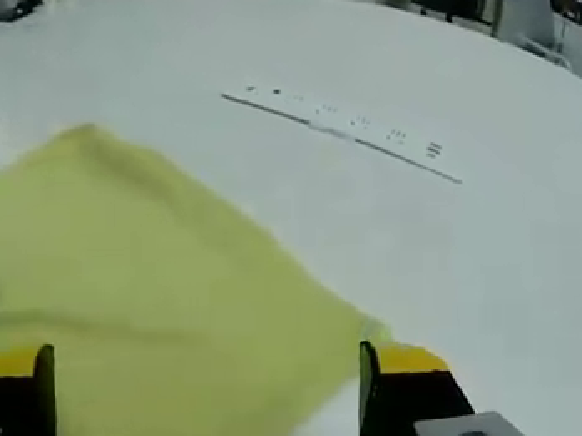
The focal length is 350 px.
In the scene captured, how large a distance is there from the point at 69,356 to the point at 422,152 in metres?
0.35

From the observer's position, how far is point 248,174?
31.4 centimetres

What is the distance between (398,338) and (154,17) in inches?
32.84

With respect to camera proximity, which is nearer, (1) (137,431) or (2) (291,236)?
(1) (137,431)

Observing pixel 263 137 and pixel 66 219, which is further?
pixel 263 137

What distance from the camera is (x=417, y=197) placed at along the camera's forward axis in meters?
0.30

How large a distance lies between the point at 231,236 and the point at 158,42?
503mm

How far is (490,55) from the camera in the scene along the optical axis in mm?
570

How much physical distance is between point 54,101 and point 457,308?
567mm

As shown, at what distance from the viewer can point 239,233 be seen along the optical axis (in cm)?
25.3

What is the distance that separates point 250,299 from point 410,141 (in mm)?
244

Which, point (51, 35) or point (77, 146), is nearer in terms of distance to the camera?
point (77, 146)

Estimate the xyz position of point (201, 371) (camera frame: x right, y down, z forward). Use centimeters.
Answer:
(-4.5, 8.5, 17.7)

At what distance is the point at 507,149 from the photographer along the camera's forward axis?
0.36 m

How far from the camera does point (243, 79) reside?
0.45 meters

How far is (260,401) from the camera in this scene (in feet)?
0.56

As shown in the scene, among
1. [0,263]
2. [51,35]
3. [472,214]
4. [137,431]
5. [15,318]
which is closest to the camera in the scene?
[137,431]

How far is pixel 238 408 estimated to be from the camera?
0.17 meters

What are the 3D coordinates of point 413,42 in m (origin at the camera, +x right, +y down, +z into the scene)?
(0.247, -0.314, 0.577)

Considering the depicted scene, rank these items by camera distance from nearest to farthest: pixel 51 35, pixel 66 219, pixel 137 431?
pixel 137 431 → pixel 66 219 → pixel 51 35

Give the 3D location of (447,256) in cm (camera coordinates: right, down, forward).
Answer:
(12.4, 3.1, 25.7)

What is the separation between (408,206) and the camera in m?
0.29

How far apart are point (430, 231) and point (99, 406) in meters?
0.26
